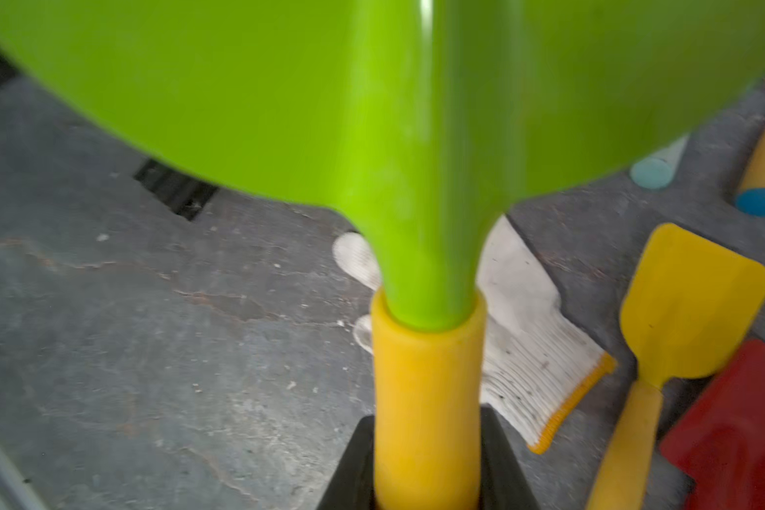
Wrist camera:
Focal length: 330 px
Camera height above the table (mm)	254
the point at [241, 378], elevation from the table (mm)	0
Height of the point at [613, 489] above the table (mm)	22
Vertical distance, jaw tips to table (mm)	149
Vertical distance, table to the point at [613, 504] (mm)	24
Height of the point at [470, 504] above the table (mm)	176
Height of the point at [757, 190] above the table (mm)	26
